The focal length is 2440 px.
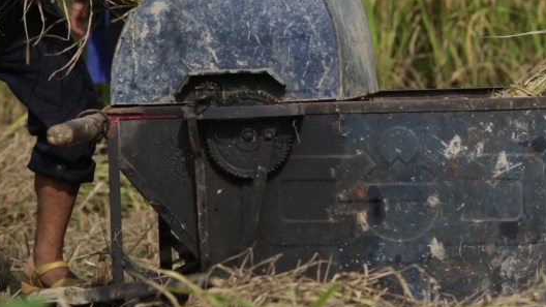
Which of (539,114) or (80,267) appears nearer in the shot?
(539,114)

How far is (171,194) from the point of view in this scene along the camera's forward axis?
6.30m

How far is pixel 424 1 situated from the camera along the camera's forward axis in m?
11.8

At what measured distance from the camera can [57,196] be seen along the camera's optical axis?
290 inches

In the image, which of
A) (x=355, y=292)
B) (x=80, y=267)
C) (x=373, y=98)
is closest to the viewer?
(x=355, y=292)

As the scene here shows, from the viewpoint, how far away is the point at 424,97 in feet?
25.2

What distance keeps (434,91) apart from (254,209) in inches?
69.0

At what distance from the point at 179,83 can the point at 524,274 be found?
1.00 meters

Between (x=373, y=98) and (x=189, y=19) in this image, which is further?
(x=373, y=98)

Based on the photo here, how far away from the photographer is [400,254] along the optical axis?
617cm

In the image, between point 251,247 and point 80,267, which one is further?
point 80,267

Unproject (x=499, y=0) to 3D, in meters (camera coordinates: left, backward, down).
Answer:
(-1.08, -11.58, -0.73)

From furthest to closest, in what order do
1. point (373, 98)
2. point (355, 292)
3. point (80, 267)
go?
point (80, 267), point (373, 98), point (355, 292)

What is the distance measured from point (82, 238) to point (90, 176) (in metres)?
2.63

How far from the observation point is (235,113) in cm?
598

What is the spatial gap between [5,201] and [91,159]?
353 centimetres

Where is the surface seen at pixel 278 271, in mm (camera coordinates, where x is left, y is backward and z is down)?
(-15, -6261, 303)

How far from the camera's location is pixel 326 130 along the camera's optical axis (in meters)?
6.10

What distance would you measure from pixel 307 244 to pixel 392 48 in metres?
5.87

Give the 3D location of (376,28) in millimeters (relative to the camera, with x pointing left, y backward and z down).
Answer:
(-506, -11877, -609)

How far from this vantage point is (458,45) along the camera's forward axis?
38.8ft

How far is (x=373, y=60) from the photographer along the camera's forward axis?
23.4ft

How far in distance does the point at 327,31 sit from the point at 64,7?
1221 millimetres
